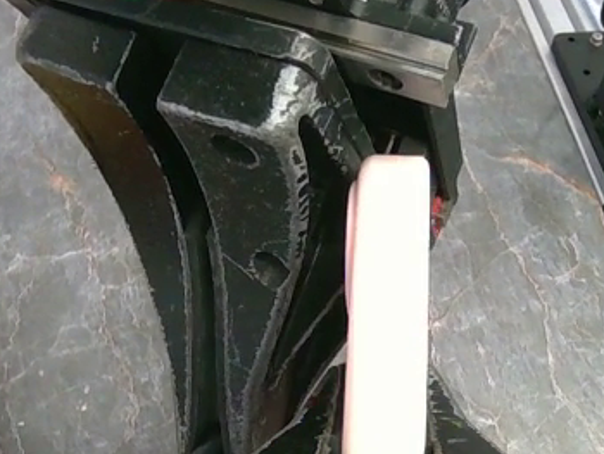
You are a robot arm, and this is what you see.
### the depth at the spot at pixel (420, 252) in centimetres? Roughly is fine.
Roughly 11 cm

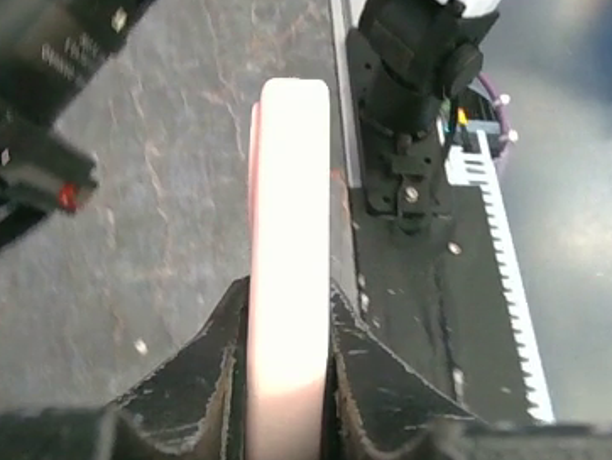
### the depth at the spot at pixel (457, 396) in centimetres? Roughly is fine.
Roughly 45 cm

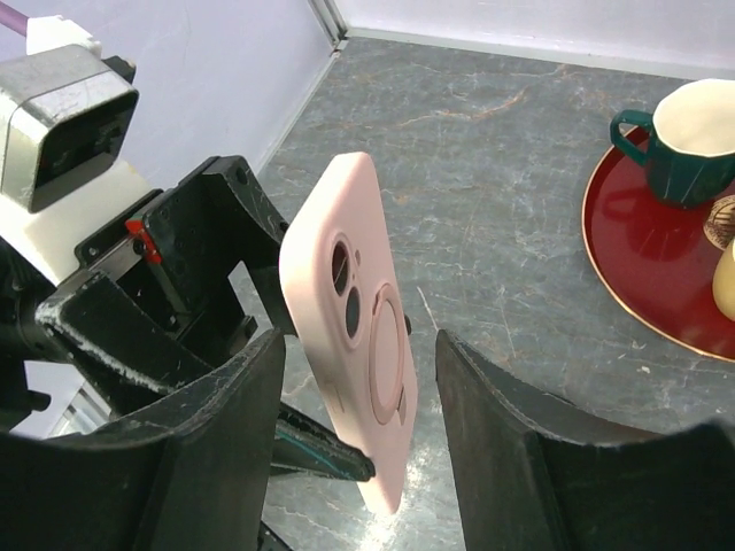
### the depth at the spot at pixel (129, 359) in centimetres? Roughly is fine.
Roughly 14 cm

